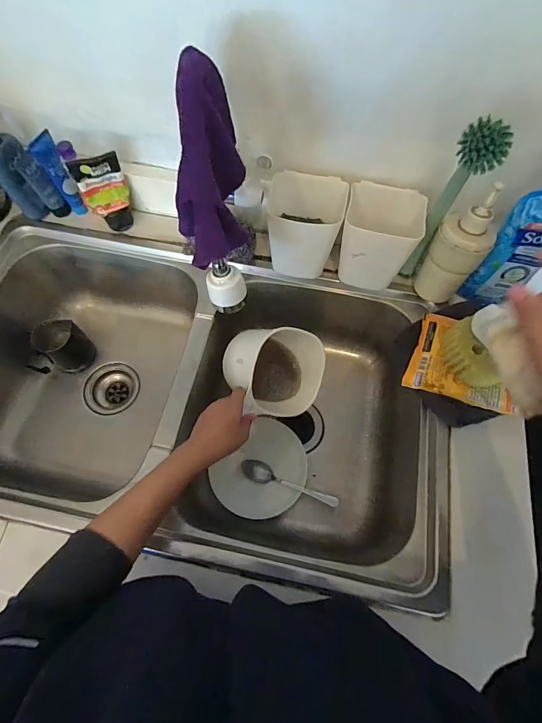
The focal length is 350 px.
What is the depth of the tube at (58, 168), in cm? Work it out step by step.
Opposite edges: (35, 137), (83, 214)
True size across the line of sight ≈ 15.8 cm
Size in the image = sqrt((83 - 35)^2 + (214 - 137)^2) = 91 px
Distance = focal length * true size / size in the image = 350 * 15.8 / 91 = 60.8 cm
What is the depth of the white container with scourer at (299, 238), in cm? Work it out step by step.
Opposite edges: (307, 173), (307, 278)
True size across the line of sight ≈ 17.0 cm
Size in the image = 278 - 173 = 105 px
Distance = focal length * true size / size in the image = 350 * 17.0 / 105 = 56.7 cm
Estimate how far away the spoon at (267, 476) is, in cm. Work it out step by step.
Opposite edges: (241, 462), (335, 507)
True size across the line of sight ≈ 18.6 cm
Size in the image = sqrt((335 - 241)^2 + (507 - 462)^2) = 104 px
Distance = focal length * true size / size in the image = 350 * 18.6 / 104 = 62.6 cm
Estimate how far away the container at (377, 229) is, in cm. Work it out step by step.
Opposite edges: (392, 186), (372, 290)
True size across the line of sight ≈ 16.8 cm
Size in the image = sqrt((392 - 372)^2 + (290 - 186)^2) = 106 px
Distance = focal length * true size / size in the image = 350 * 16.8 / 106 = 55.5 cm
